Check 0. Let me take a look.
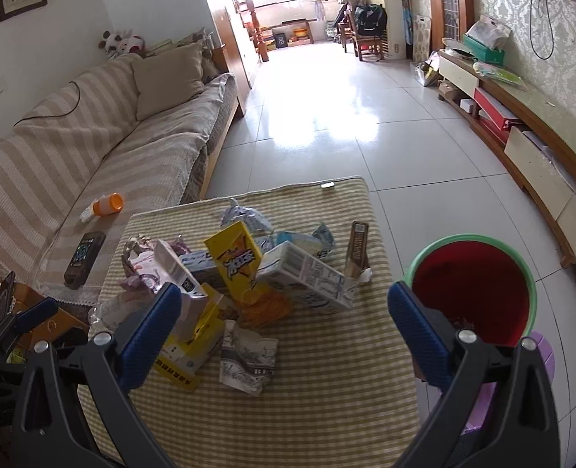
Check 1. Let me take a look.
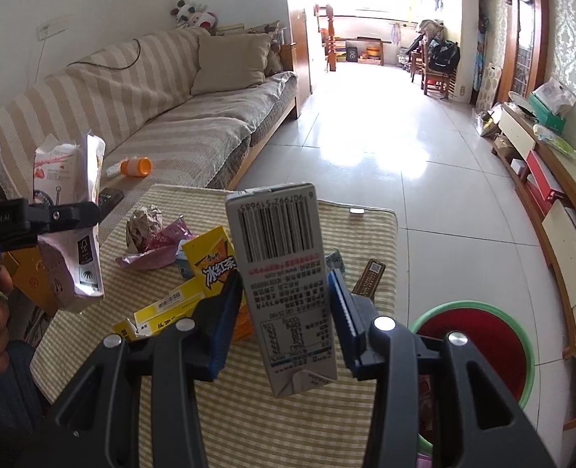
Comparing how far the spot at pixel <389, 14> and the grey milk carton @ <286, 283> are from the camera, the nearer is the grey milk carton @ <286, 283>.
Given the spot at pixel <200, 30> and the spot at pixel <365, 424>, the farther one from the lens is the spot at pixel <200, 30>.
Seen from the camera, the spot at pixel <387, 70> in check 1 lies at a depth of three thousand seventy-one millimetres.
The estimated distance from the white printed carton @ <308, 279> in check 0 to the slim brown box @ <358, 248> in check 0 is ninety-two millimetres.
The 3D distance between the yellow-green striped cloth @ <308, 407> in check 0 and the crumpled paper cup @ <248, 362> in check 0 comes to ninety-three millimetres.
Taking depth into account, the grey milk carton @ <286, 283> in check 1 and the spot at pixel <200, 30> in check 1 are one thousand nine hundred eight millimetres apart.
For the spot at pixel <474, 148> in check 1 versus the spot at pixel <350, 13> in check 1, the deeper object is the spot at pixel <350, 13> in check 1.
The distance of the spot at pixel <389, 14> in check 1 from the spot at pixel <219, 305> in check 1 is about four thousand seven hundred twenty-nine millimetres.
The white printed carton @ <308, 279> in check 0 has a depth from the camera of two hundred sixty-eight millimetres.
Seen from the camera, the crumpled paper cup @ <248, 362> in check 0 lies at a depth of two hundred eighty-one millimetres.
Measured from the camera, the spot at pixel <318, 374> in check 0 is two hundred seventy-six millimetres away.
